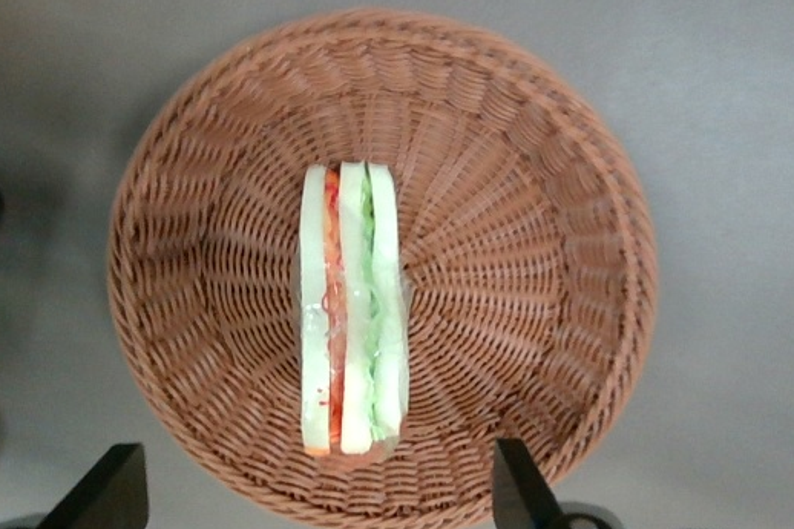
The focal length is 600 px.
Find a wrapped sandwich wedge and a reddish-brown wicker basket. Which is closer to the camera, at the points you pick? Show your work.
Wrapped sandwich wedge: pixel (351, 312), depth ~ 27.9 cm
Reddish-brown wicker basket: pixel (551, 167), depth ~ 32.0 cm
Depths: 27.9 < 32.0
Closer: wrapped sandwich wedge
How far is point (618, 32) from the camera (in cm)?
32.5
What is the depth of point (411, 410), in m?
0.375
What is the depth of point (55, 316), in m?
0.390
